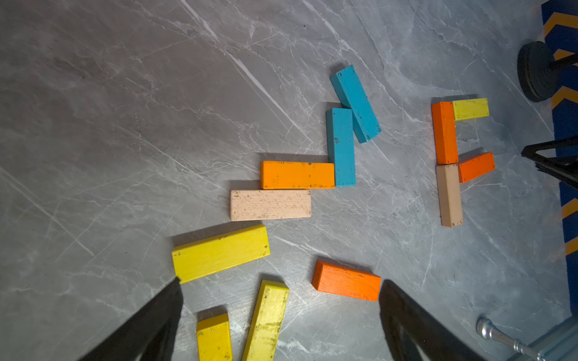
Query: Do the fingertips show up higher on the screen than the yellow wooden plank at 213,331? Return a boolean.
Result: true
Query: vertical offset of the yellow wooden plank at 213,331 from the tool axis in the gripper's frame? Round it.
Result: 12 centimeters down
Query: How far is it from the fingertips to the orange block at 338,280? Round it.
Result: 17 centimeters
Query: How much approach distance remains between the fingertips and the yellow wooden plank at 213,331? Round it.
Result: 5 centimeters
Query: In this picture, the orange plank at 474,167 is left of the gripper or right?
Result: right
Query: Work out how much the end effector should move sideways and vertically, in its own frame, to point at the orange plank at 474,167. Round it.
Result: 31 centimeters right; 4 centimeters down
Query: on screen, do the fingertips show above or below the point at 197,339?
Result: above
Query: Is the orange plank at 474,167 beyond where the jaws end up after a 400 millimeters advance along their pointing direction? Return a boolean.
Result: false
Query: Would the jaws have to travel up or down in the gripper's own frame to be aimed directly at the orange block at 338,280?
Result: down
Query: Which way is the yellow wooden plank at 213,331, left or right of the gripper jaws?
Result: left
